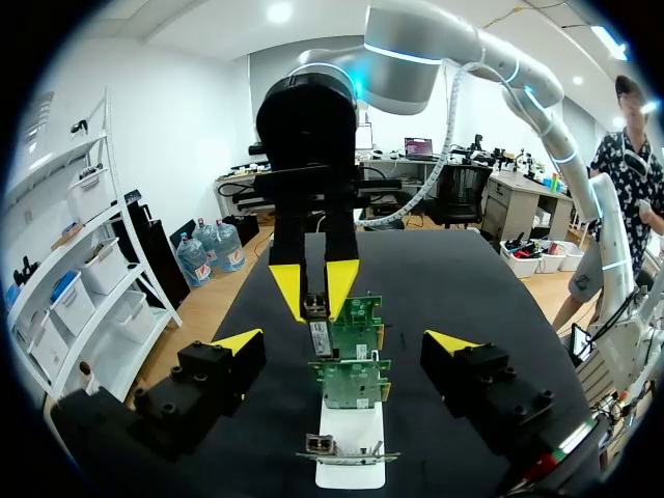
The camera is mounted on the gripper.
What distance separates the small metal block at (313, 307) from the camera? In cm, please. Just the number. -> 14.4
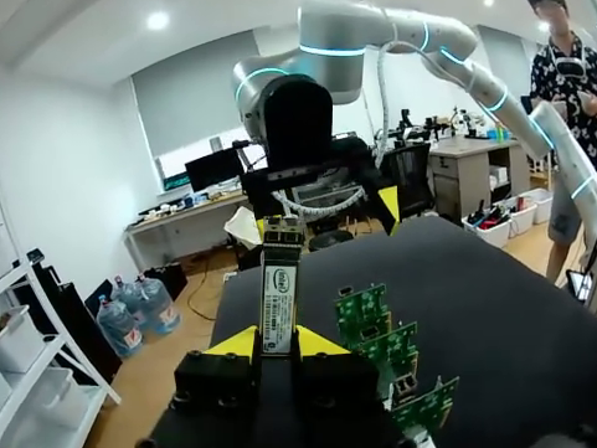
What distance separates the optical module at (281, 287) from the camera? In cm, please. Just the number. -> 9.4
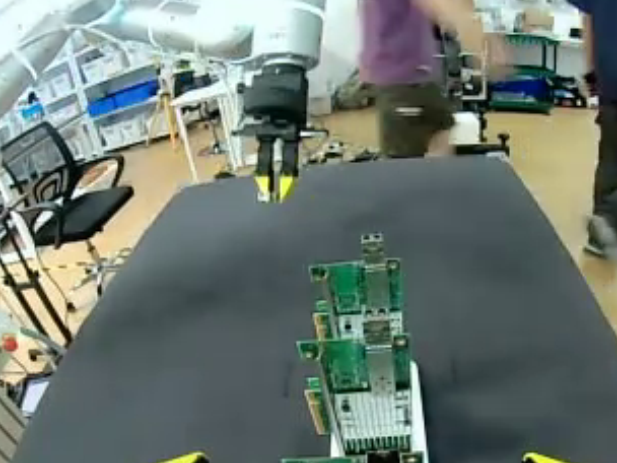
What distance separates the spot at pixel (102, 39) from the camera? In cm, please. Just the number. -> 60.7
